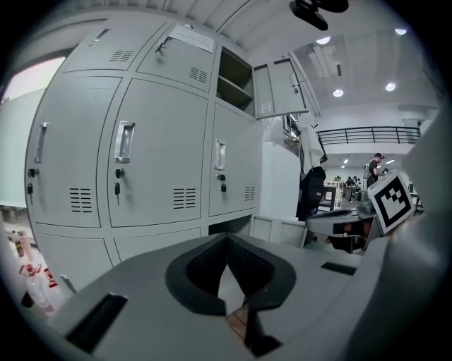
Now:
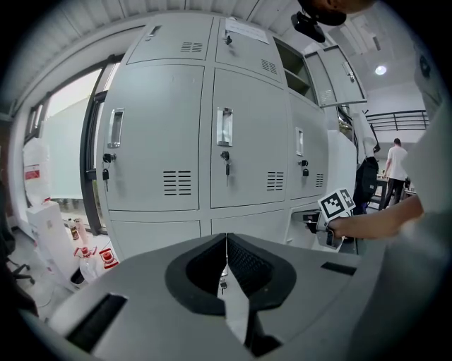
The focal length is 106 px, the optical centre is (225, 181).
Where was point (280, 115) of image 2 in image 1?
[195, 127]
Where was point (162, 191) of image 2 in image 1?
[70, 207]
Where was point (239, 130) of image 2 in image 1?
[140, 145]
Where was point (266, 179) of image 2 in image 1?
[172, 196]
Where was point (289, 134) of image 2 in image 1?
[206, 147]
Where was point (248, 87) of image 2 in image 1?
[161, 97]
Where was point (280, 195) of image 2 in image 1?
[193, 213]
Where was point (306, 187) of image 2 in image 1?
[229, 202]
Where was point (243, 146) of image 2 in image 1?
[142, 161]
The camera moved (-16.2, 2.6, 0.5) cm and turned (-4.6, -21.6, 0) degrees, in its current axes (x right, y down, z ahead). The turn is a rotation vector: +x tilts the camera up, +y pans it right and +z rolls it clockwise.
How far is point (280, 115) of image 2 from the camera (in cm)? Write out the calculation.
Same point in image 1: (195, 127)
Lens distortion: too large to triangulate
Estimated depth ~ 30.7 cm
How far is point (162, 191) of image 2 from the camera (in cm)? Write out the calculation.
Same point in image 1: (70, 207)
Lens distortion: too large to triangulate
Estimated depth ~ 24.1 cm
